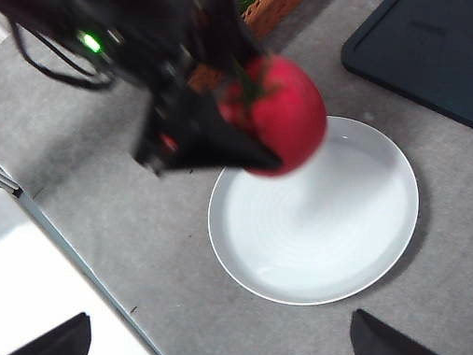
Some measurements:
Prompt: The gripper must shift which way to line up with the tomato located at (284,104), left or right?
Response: Right.

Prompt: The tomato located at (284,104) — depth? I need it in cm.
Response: 27.0 cm.

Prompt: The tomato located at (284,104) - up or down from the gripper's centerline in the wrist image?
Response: Up.

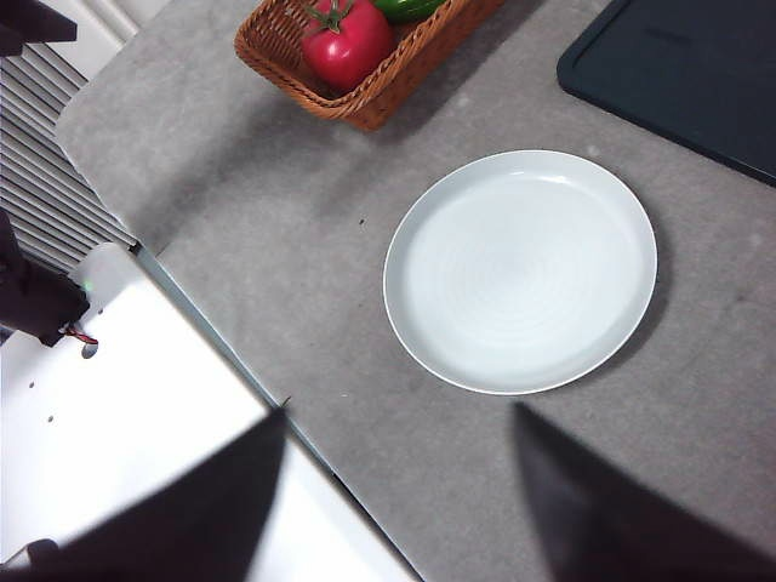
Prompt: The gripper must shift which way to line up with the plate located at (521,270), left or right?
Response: Right.

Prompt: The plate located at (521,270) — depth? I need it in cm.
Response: 38.9 cm.

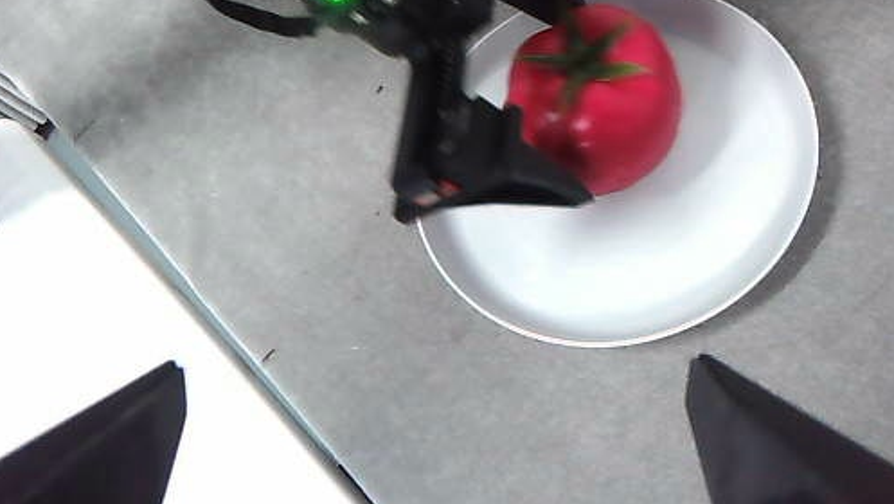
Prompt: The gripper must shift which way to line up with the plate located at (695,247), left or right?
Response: Right.

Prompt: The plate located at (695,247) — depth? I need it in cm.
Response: 35.9 cm.

